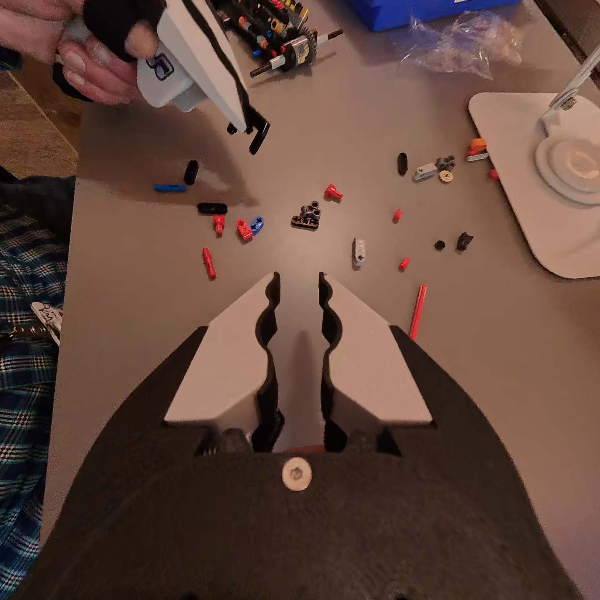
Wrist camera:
Q1. camera to pixel 507,182 distance pls
Use a full sentence.
A1. The camera's distance to pixel 507,182 comes out to 24.5 cm.

Q2. For pixel 430,5 and pixel 367,268, which is farther from the camera? Use a full sentence.
A2. Looking at pixel 430,5 and pixel 367,268, the one further back is pixel 430,5.

Q3. So how far away from us is pixel 374,319 in this picture? Use a full sentence.
A3. From where the picture was taken, pixel 374,319 is about 9.7 cm away.

Q4. How far is pixel 374,319 away from pixel 367,268? Use a full sentence.
A4. The estimated distance from pixel 367,268 to pixel 374,319 is 11.7 cm.

Q5. Pixel 174,419 nearer to the lens than pixel 488,62?
A5. Yes

